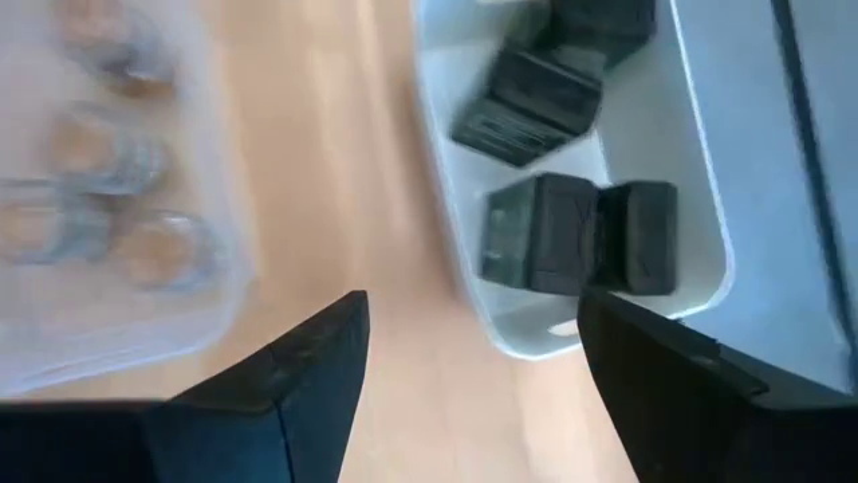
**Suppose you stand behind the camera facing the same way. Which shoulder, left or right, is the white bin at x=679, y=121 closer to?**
right

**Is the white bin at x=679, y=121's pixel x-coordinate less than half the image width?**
no

